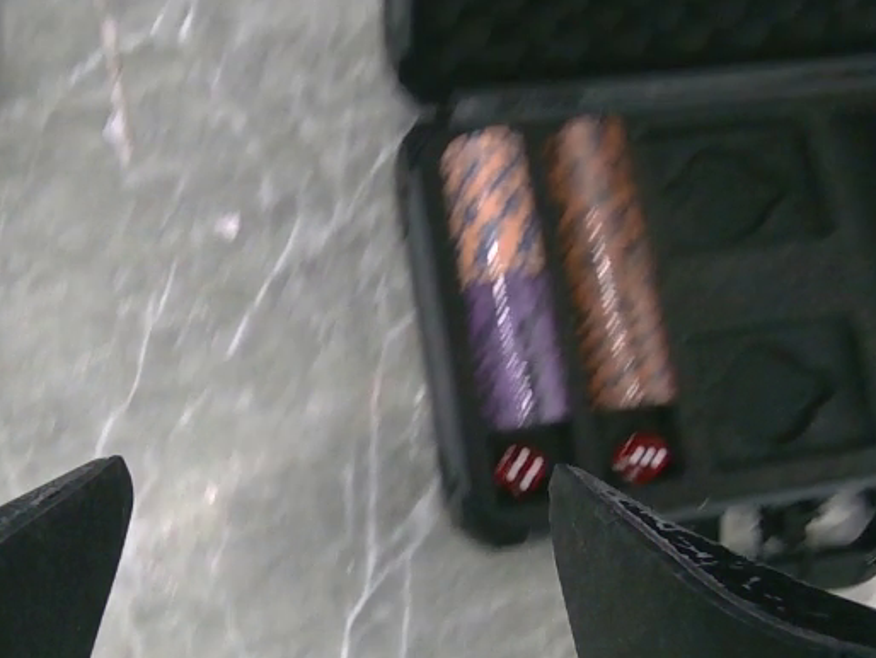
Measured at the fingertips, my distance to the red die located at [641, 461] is 25cm.
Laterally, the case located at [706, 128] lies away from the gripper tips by 18cm right.
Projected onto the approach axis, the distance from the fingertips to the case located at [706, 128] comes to 27cm.
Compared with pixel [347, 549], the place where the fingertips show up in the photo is higher.
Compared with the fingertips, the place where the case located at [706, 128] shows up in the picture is higher.
